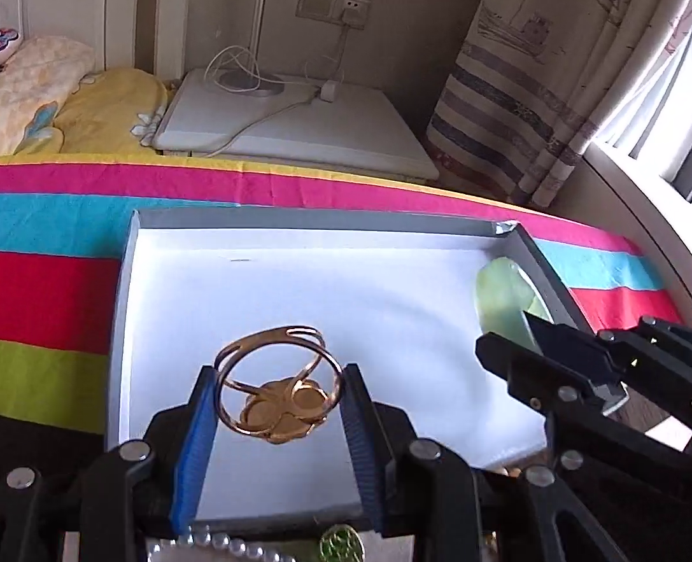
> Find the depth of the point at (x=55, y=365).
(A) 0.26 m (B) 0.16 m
B
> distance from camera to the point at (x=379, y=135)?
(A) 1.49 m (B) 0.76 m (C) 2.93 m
B
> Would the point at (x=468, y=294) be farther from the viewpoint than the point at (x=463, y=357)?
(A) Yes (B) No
A
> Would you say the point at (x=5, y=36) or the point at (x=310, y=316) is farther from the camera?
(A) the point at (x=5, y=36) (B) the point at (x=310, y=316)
A
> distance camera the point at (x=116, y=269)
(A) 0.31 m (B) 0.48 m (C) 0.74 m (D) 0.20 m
D
